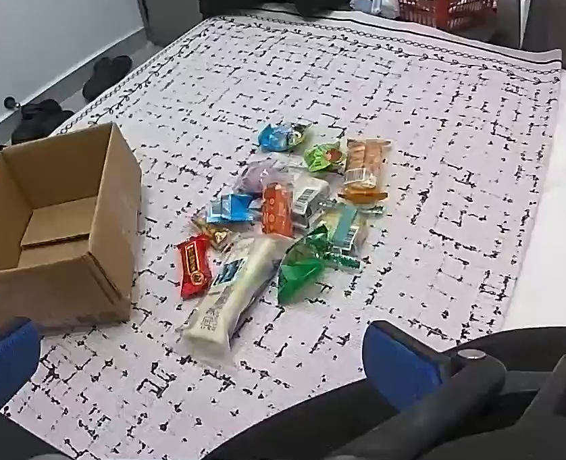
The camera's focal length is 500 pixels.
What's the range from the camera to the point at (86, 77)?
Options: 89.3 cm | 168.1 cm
168.1 cm
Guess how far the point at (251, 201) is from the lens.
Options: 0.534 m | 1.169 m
0.534 m
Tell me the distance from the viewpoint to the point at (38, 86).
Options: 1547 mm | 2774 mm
1547 mm
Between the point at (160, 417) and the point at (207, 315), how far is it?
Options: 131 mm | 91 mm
91 mm
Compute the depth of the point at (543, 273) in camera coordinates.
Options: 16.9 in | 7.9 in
16.9 in
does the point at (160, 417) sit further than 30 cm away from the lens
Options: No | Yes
Yes
